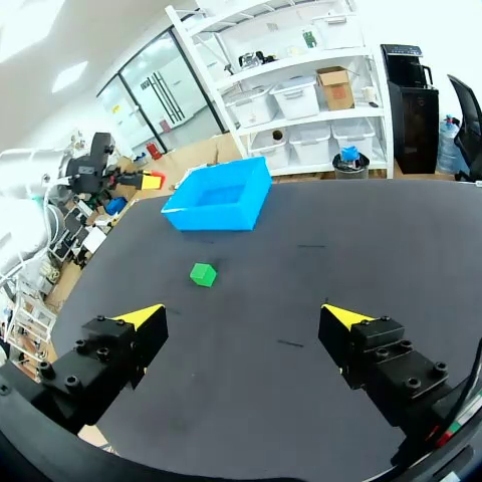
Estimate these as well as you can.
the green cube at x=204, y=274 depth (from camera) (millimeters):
348
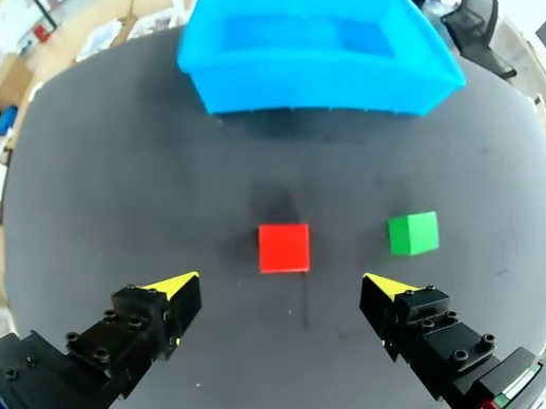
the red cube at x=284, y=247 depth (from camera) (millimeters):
134
